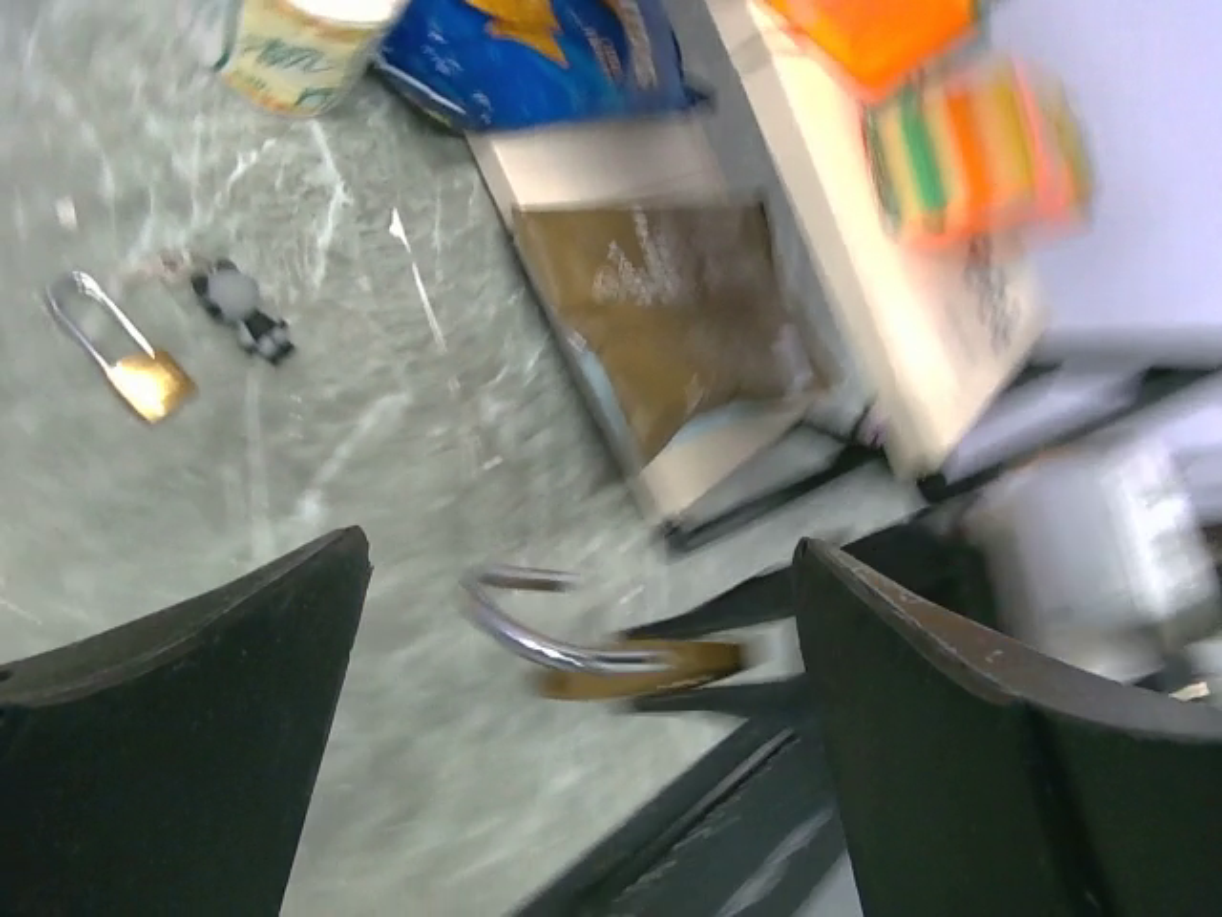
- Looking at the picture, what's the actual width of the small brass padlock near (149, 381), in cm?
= 2.4
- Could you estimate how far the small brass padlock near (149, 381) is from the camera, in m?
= 0.359
